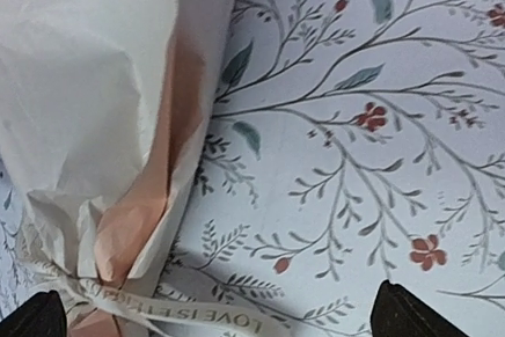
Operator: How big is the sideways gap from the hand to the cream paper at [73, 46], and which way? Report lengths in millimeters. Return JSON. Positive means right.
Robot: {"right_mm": -79}
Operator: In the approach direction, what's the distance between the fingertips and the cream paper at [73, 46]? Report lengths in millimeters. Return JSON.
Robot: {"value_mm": 146}
